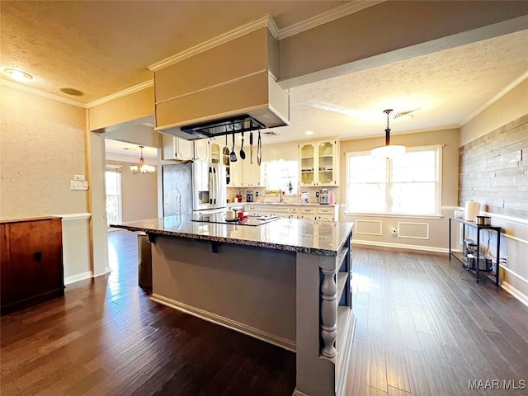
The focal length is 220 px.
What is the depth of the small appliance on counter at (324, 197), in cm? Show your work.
Opposite edges: (323, 188), (323, 204)
Physical size ≈ 36.8 cm
Size in pixels = 204 − 188 = 16 px
Distance = focal length × physical size / size in pixels = 220 × 36.8 / 16 = 506.0 cm
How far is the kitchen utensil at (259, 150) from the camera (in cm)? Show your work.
Opposite edges: (260, 131), (258, 165)
Physical size ≈ 33.8 cm
Size in pixels = √((260 − 258)² + (165 − 131)²) = 34 px
Distance = focal length × physical size / size in pixels = 220 × 33.8 / 34 = 218.7 cm
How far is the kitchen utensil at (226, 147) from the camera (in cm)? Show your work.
Opposite edges: (225, 135), (226, 155)
Physical size ≈ 21.6 cm
Size in pixels = √((226 − 225)² + (155 − 135)²) = 20 px
Distance = focal length × physical size / size in pixels = 220 × 21.6 / 20 = 237.6 cm
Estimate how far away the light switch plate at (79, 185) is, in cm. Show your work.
Opposite edges: (69, 185), (88, 185)
Physical size ≈ 26.6 cm
Size in pixels = 88 − 69 = 19 px
Distance = focal length × physical size / size in pixels = 220 × 26.6 / 19 = 308.0 cm
